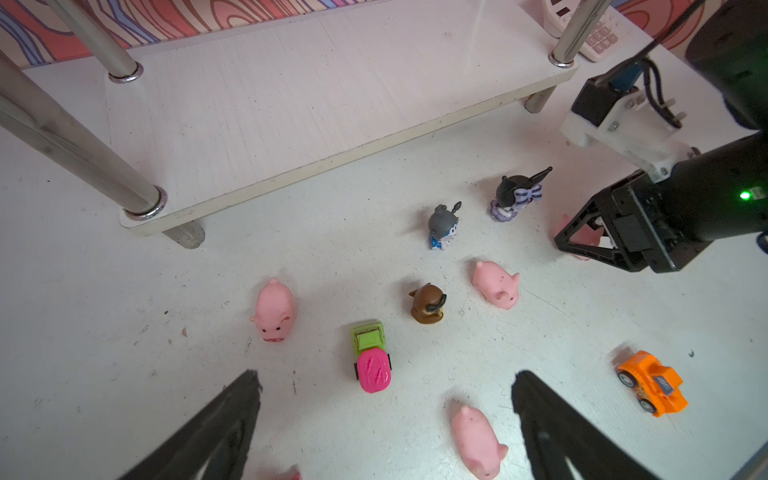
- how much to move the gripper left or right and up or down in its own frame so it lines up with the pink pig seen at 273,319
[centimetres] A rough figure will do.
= left 9 and down 7
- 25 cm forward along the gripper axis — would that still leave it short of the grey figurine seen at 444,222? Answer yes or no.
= No
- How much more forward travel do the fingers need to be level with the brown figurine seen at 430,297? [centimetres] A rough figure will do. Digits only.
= 11
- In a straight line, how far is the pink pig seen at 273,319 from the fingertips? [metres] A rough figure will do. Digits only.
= 0.16
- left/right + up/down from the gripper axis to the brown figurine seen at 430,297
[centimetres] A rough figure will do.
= right 4 and down 6
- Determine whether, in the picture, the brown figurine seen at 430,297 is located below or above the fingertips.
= Above
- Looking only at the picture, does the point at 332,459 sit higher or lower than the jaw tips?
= Lower
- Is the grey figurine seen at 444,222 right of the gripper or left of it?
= right
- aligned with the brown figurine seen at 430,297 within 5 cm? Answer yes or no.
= No
